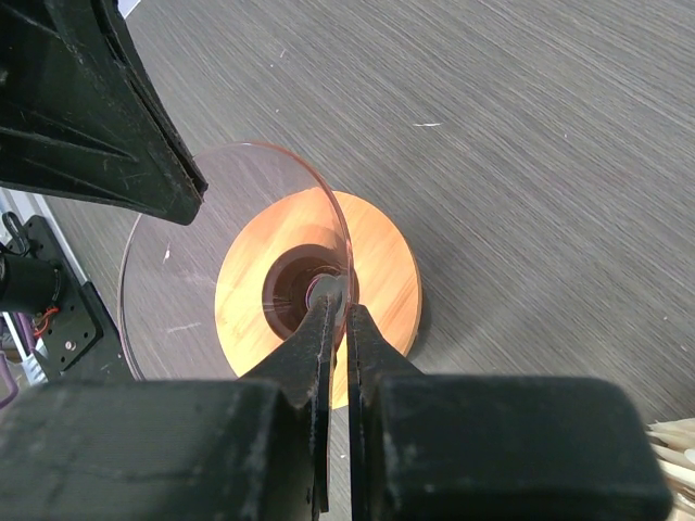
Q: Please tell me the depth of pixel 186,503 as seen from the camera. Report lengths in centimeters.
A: 2.9 centimetres.
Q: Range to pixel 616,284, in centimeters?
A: 30.0 centimetres.
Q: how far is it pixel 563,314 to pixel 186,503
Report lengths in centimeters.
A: 32.7 centimetres.
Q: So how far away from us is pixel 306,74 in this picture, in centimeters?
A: 42.6 centimetres.
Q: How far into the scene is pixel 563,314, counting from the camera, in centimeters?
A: 30.9 centimetres.
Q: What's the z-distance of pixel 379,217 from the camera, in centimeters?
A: 21.9 centimetres.
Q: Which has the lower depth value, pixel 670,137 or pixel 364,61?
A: Pixel 670,137.
